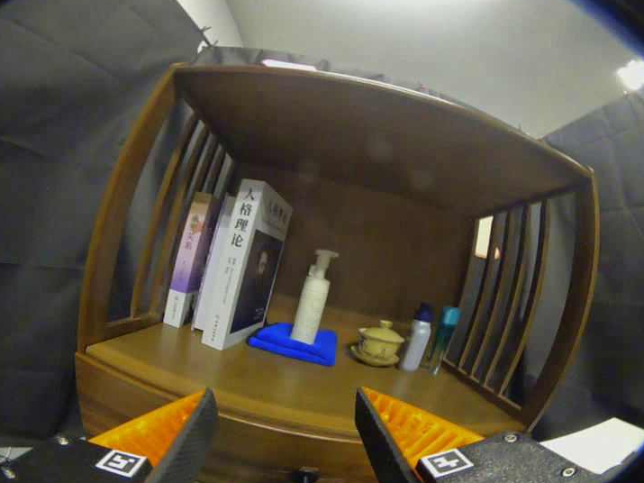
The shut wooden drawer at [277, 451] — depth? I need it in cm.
20.1 cm

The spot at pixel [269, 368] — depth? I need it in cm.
34.4 cm

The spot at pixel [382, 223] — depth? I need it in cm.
60.0 cm

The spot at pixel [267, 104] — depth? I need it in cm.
33.4 cm

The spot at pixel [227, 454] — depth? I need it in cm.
19.9 cm

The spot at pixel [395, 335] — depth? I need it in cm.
45.6 cm

